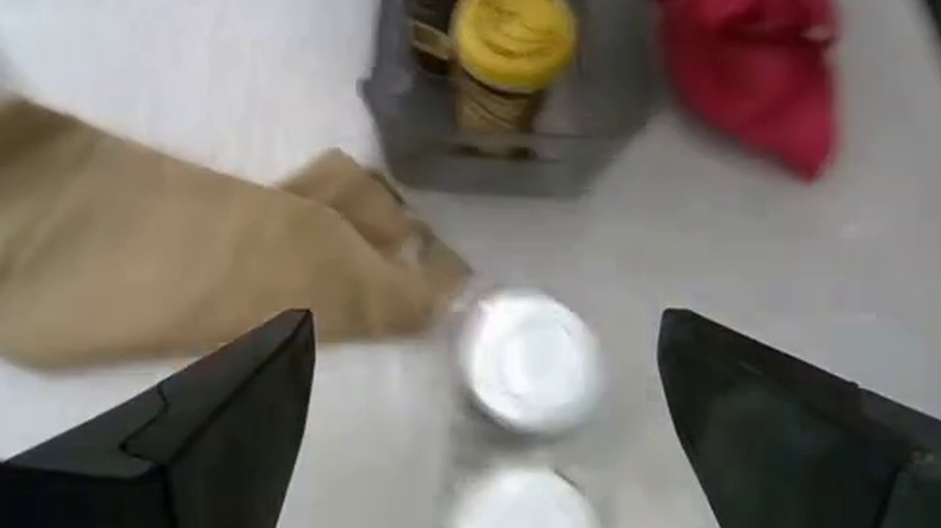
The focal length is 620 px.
Query: Tell me whether the white-lidded jars at pixel <528, 358> sits left of the fingers.
1: No 2: Yes
Result: 1
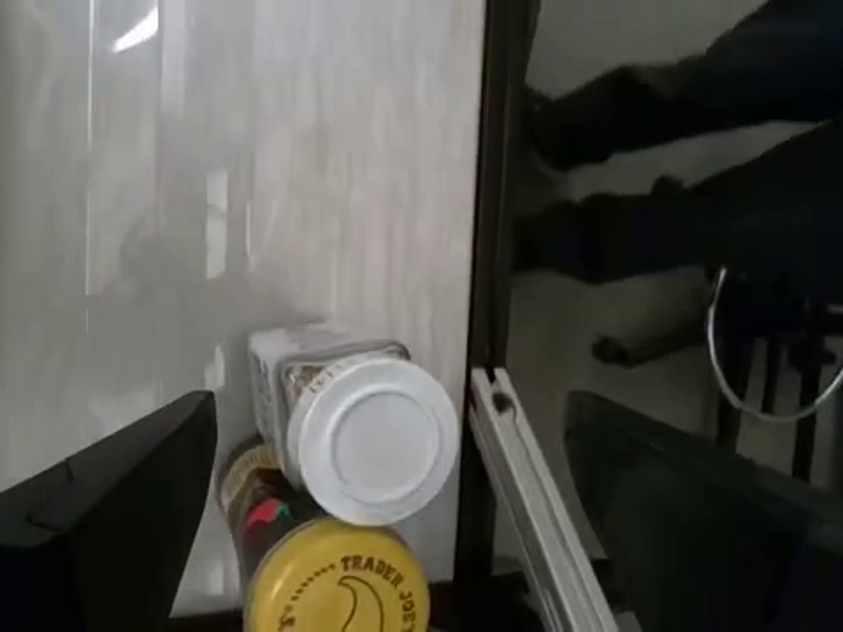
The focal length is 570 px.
Query: Tell me whether the black frame rail at pixel <492, 264> sits left of the fingers.
1: Yes 2: No
Result: 2
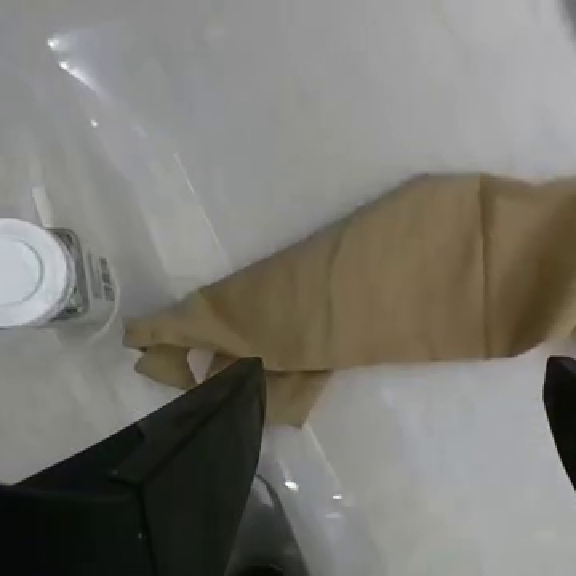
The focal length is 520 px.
Query: Tell me whether the tan cloth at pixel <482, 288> sits left of the fingers.
1: Yes 2: No
Result: 2
